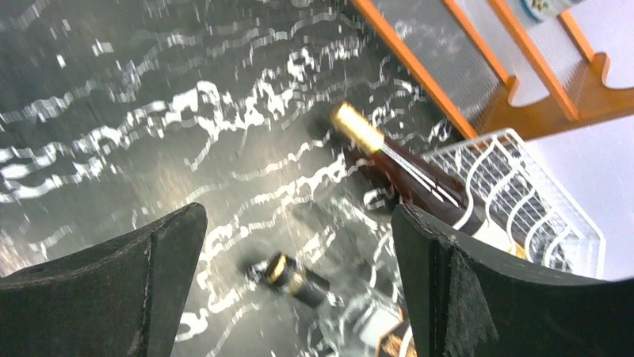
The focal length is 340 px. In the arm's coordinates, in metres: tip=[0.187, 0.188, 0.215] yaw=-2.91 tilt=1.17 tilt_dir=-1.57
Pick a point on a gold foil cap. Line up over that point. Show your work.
Gold foil cap: pixel (348, 120)
Spot straight below the gripper: (200, 234)
Offset right in the picture ≈ 0.140 m
Offset up in the picture ≈ 0.125 m
Picture right, in the arm's axes = (cos(yaw), sin(yaw)) = (cos(-2.91), sin(-2.91)) = (-0.973, -0.230)
Picture up, in the arm's axes = (-sin(yaw), cos(yaw)) = (0.230, -0.973)
Move = offset right × picture right + offset up × picture up = 0.140 × (-0.973, -0.230) + 0.125 × (0.230, -0.973) = (-0.107, -0.154) m
Target = tip + move = (0.187, 0.188) + (-0.107, -0.154) = (0.080, 0.034) m
Length of the move = √((-0.107)² + (-0.154)²) = 0.188 m
Lined up already (within 0.02 m)? 0.188 ≥ 0.02, so no
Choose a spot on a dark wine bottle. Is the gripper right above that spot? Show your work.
Dark wine bottle: pixel (429, 190)
Spot straight below the gripper: (200, 234)
Offset right in the picture ≈ 0.247 m
Offset up in the picture ≈ 0.055 m
Picture right, in the arm's axes = (cos(yaw), sin(yaw)) = (cos(-2.91), sin(-2.91)) = (-0.973, -0.230)
Picture up, in the arm's axes = (-sin(yaw), cos(yaw)) = (0.230, -0.973)
Move = offset right × picture right + offset up × picture up = 0.247 × (-0.973, -0.230) + 0.055 × (0.230, -0.973) = (-0.228, -0.110) m
Target = tip + move = (0.187, 0.188) + (-0.228, -0.110) = (-0.041, 0.078) m
Length of the move = √((-0.228)² + (-0.110)²) = 0.253 m
Lined up (within 0.02 m)? 0.253 ≥ 0.02, so no
